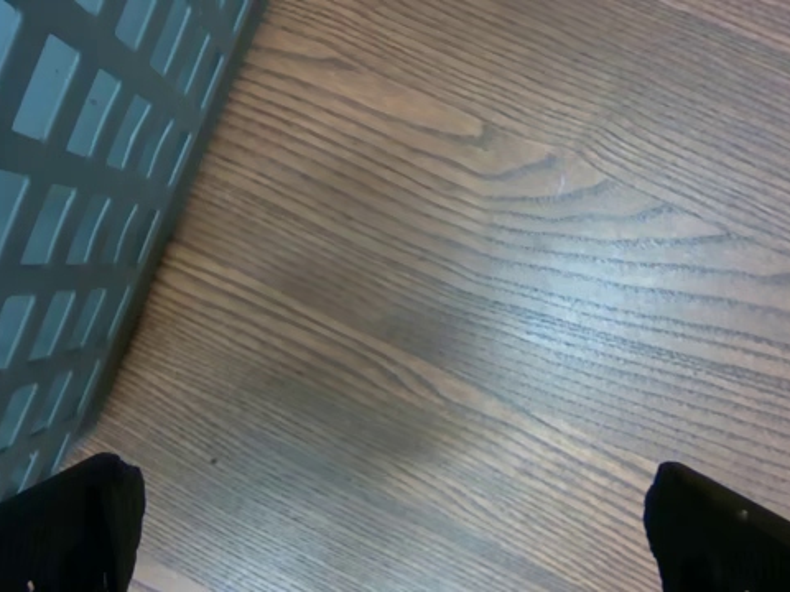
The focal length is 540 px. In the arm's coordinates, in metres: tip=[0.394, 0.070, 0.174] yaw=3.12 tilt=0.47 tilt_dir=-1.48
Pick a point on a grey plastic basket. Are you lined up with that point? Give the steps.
Grey plastic basket: pixel (41, 101)
Going straight down, the gripper lands at: (406, 365)
Gap right in the picture ≈ -0.092 m
Gap up in the picture ≈ 0.085 m
Picture right, in the arm's axes = (cos(yaw), sin(yaw)) = (cos(3.12), sin(3.12)) = (-1.000, 0.022)
Picture up, in the arm's axes = (-sin(yaw), cos(yaw)) = (-0.022, -1.000)
Move = gap right · picture right + gap up · picture up = -0.092 · (-1.000, 0.022) + 0.085 · (-0.022, -1.000) = (0.090, -0.087) m
Goal = tip + move = (0.394, 0.070) + (0.090, -0.087) = (0.484, -0.017) m
Length of the move = √(0.090² + (-0.087)²) = 0.125 m
Lined up (within 0.02 m)? 0.125 ≥ 0.02, so no
